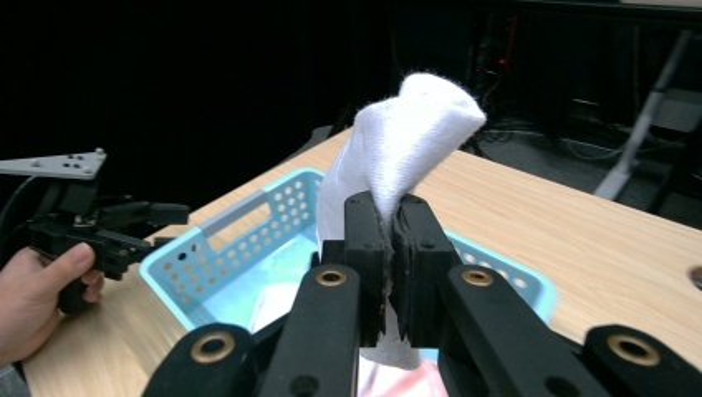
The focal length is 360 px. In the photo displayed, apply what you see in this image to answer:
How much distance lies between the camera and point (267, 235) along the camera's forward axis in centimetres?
41.8

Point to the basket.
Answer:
(240, 224)

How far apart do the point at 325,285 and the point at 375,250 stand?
1.5 centimetres

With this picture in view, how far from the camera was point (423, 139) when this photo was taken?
10.5cm

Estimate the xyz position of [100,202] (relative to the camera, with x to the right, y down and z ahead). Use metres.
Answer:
(-0.268, 0.005, 0.383)

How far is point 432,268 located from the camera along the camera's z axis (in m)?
0.077

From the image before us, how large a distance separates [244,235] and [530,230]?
1.111ft

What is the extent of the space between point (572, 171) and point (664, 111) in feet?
1.296

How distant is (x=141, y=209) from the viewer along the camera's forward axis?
39.6 cm

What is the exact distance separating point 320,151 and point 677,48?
1.321 metres

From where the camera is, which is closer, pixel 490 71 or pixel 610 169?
pixel 610 169

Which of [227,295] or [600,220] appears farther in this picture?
[600,220]

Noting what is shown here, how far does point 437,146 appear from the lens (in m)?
0.108

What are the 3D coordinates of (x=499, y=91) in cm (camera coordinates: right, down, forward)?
(78.6, -56.2, 189.5)

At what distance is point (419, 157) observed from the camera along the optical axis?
10.8 cm

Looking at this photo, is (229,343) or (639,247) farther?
(639,247)

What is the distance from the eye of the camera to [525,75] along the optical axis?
1.652 metres

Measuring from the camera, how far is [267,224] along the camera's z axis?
1.355 ft
